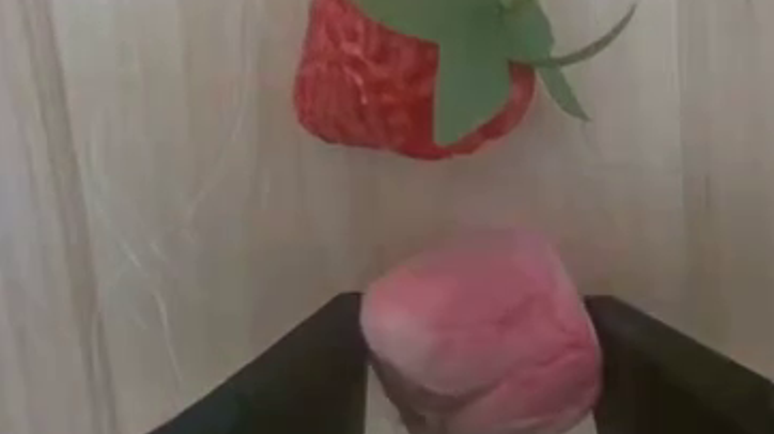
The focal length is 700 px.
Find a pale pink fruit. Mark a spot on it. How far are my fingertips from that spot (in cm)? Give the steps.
Where the fingertips would meet: at (489, 335), depth: about 10.9 cm
Pale pink fruit: at (482, 370), depth: about 9.1 cm
Forward = object depth - fingertip depth = 9.1 - 10.9 = -1.8 cm
Right of the fingertips: about -0.3 cm
Down from the fingertips: about 0.2 cm
Straight-line distance = sqrt(forward^2 + right^2 + down^2) = sqrt((-1.8)^2 + (-0.3)^2 + 0.2^2) = 1.8 cm
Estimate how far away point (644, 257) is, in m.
0.108
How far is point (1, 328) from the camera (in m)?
0.116
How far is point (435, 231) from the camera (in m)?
0.109
